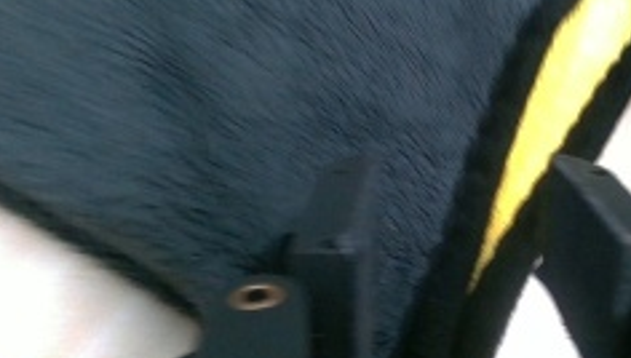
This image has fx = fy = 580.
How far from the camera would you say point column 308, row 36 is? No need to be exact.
6 inches
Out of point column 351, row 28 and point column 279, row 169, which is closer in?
point column 279, row 169
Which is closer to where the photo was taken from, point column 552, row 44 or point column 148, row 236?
point column 148, row 236
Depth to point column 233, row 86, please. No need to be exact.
6 inches
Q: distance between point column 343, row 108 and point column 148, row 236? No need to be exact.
2 inches
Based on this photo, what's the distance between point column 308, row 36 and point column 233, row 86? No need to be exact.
1 inch
